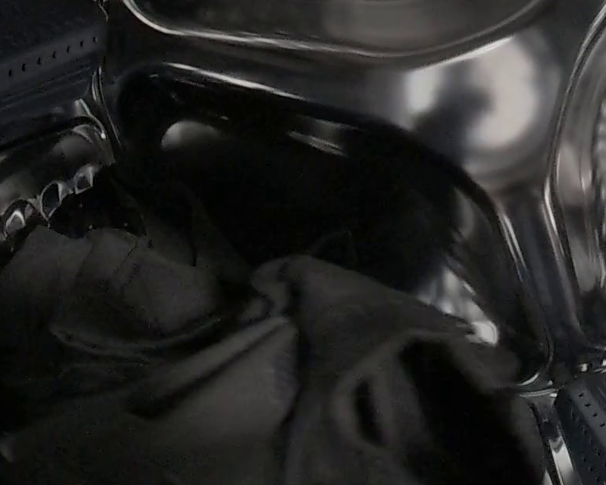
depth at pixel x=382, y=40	188 millimeters.
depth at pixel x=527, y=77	170 millimeters.
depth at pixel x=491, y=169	194 millimeters.
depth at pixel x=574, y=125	181 millimeters.
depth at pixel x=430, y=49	180 millimeters.
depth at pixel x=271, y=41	218 millimeters.
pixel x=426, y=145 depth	197 millimeters.
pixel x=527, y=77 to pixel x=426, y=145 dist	65 millimeters.
